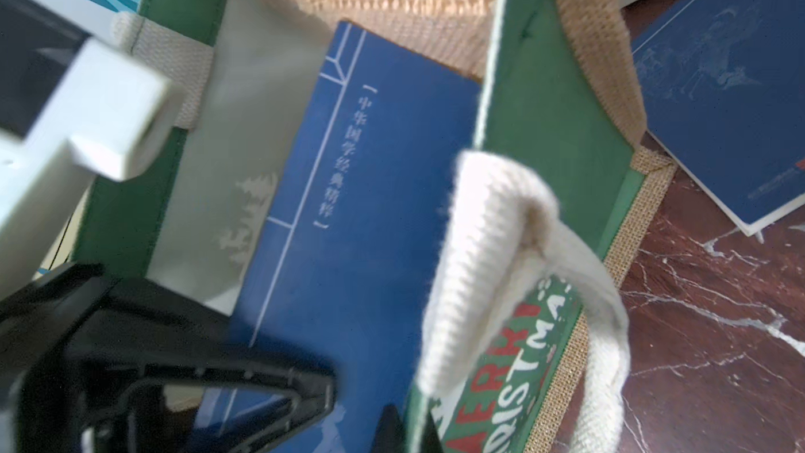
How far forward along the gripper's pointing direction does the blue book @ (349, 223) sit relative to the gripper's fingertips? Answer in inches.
About 2.0 inches
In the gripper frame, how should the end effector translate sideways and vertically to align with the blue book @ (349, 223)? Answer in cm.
1.9 centimetres left, then 2.4 centimetres up
